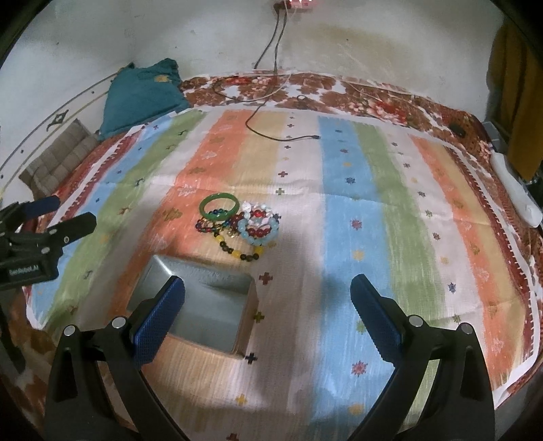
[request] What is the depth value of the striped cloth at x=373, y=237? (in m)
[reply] 0.323 meters
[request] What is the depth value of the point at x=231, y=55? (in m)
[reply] 0.775 meters
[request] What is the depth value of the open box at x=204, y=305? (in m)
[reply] 0.256 meters
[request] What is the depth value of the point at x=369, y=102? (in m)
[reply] 0.687 meters
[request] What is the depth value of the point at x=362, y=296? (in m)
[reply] 0.095 meters
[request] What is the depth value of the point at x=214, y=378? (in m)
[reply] 0.192 meters
